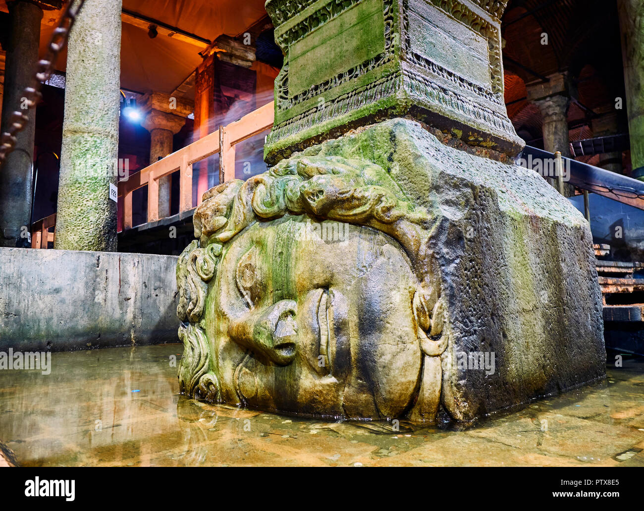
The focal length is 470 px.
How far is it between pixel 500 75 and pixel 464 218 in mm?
1375

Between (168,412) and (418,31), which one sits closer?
(168,412)

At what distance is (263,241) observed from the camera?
2.05 metres

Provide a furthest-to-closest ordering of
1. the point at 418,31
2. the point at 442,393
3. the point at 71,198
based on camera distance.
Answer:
the point at 71,198 > the point at 418,31 > the point at 442,393

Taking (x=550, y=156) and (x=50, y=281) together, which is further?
(x=550, y=156)

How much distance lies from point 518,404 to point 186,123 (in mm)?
16860

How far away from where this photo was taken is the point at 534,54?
37.7 feet

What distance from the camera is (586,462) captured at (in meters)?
1.30

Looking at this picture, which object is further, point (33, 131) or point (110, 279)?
point (33, 131)

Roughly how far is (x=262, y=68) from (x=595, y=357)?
12.3m

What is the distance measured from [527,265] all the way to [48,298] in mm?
3578

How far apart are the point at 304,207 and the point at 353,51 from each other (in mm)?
997

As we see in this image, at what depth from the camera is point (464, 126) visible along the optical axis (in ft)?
7.72

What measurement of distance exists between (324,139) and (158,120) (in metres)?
11.8

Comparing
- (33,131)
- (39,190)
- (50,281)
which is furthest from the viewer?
(39,190)

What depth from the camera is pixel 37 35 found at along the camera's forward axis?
8.41 meters

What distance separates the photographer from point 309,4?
8.70 ft

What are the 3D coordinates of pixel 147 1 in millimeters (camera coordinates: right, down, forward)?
(-3412, -4956, 9102)

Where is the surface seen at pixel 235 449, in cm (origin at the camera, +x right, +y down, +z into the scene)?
(-27, 60, 144)

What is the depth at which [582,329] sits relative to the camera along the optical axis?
242 cm

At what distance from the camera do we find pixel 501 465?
4.21 ft

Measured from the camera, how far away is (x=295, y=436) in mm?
1562
